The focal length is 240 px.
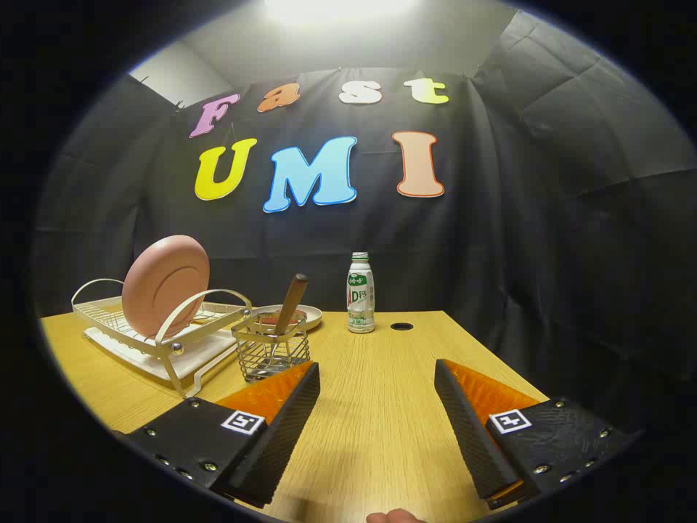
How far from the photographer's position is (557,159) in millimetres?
387

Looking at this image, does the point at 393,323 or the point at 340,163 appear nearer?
the point at 393,323

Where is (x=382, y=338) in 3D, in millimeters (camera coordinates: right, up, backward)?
(65, -179, -455)

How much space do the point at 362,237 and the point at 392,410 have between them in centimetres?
58.7

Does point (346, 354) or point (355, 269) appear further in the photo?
point (355, 269)

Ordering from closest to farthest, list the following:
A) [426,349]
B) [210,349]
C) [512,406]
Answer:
1. [512,406]
2. [210,349]
3. [426,349]

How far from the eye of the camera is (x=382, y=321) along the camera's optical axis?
0.589m

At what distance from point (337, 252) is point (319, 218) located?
0.140 m

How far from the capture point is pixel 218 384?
0.244 m

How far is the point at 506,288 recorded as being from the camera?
0.678m

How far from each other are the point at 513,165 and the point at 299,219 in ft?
2.447

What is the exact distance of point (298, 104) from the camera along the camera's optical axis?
803 mm

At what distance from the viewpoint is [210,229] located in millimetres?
814

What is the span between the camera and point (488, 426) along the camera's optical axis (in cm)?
5.7

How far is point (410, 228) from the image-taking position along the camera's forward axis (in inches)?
27.91

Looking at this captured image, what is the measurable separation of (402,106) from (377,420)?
41.66 inches

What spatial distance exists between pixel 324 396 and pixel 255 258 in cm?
64.8

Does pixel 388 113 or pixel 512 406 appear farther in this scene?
pixel 388 113

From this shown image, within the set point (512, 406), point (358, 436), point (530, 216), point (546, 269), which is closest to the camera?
point (512, 406)

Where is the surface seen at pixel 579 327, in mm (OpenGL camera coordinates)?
(536, -175, -338)

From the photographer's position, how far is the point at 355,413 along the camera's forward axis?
0.196 metres

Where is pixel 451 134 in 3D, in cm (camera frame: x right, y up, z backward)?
(35.7, 55.1, -70.1)

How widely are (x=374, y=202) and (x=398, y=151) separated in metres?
0.233
